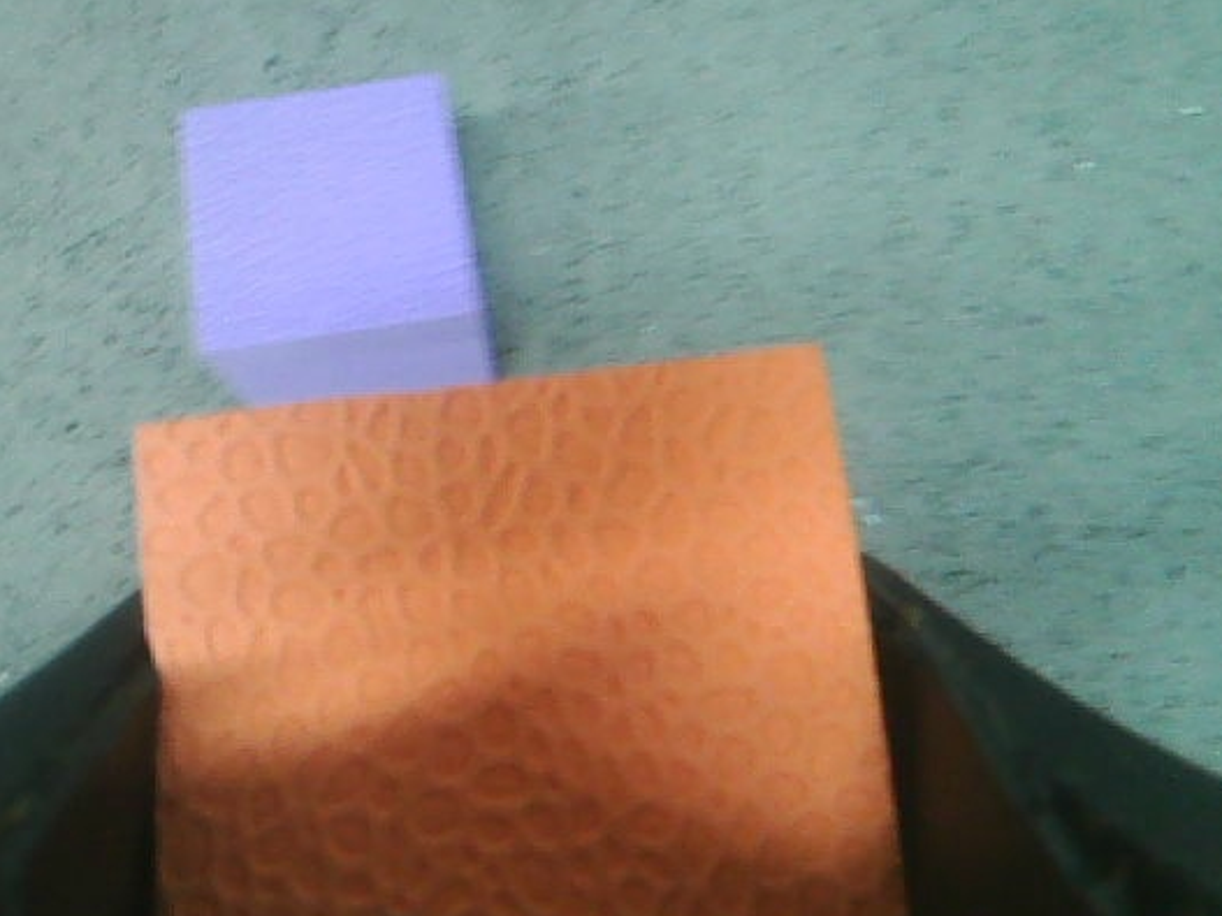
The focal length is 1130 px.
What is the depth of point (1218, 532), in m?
0.273
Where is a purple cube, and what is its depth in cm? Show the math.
Pixel: (335, 237)
Edges: (189, 267), (471, 225)
Size in the image = √((471 - 189)² + (267 - 225)²) = 285 px
True size ≈ 6.1 cm
Depth = focal length × true size / size in the image = 1130 × 6.1 / 285 = 24.2 cm
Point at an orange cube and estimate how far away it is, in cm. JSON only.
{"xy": [504, 631], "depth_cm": 9.4}
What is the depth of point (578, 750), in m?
0.093
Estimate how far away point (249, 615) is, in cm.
9.4
